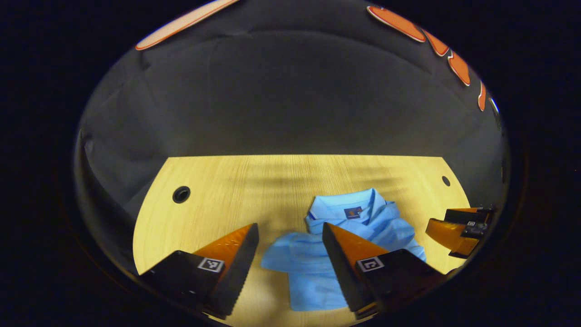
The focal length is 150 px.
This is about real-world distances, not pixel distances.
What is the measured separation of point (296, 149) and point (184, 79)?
11.81 inches

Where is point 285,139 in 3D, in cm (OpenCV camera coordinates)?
(-1.1, -6.9, 31.2)

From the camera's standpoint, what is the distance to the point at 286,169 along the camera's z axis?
34.6cm

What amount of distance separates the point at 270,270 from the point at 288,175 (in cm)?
23.1

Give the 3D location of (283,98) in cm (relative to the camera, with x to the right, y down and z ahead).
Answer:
(-1.2, -13.2, 22.1)

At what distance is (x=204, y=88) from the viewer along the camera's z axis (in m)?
0.180

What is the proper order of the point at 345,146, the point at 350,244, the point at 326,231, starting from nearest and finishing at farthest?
1. the point at 350,244
2. the point at 326,231
3. the point at 345,146

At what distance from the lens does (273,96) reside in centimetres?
21.6

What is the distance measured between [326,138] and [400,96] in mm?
209

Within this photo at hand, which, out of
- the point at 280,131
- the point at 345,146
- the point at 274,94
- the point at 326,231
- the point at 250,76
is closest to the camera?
the point at 326,231

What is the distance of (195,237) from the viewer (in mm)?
209

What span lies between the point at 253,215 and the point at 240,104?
0.768 ft

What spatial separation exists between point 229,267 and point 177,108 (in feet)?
1.002

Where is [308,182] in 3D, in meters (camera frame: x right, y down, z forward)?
(0.040, 0.039, 0.322)

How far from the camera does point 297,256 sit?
0.644 feet

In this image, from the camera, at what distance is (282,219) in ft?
0.842

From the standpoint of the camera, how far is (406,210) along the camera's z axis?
0.258 meters

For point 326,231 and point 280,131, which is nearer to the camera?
point 326,231

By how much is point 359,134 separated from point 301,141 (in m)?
0.138

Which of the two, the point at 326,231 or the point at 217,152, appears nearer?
the point at 326,231

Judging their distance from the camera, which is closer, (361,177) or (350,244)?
(350,244)

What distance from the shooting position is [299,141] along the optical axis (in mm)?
319

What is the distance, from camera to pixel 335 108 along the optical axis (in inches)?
9.53
